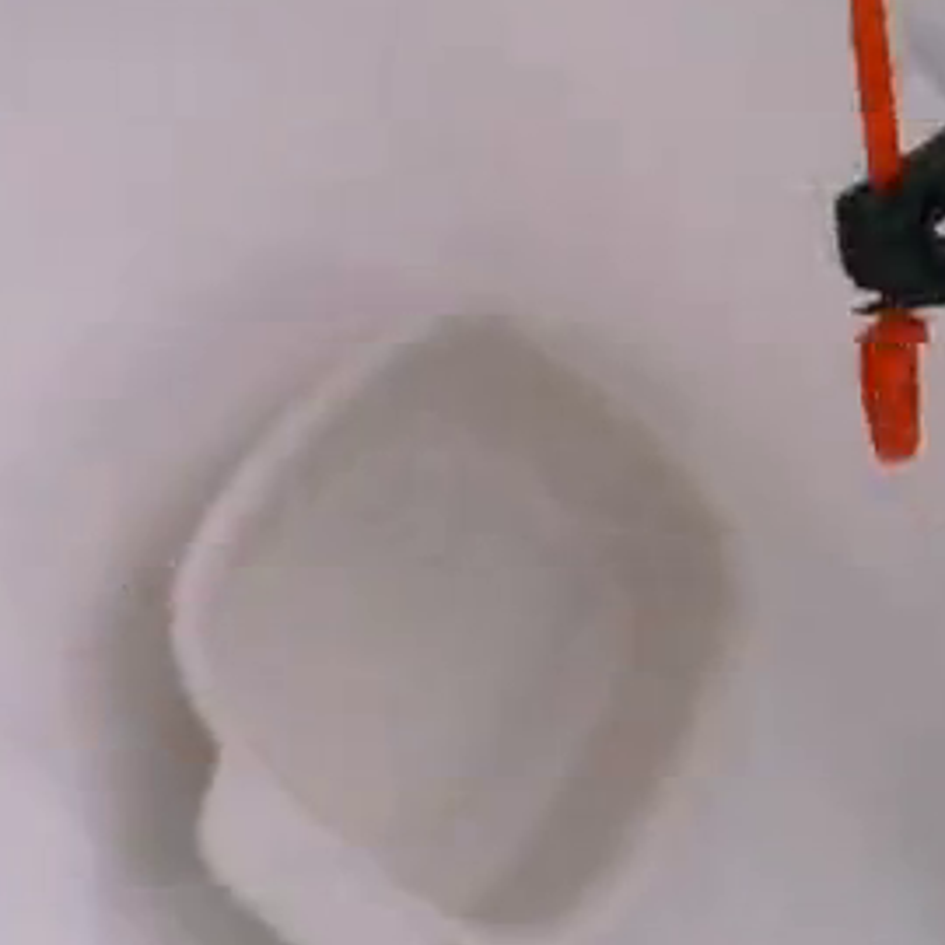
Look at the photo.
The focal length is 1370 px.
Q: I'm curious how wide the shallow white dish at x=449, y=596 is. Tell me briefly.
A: Maybe 0.145 m.
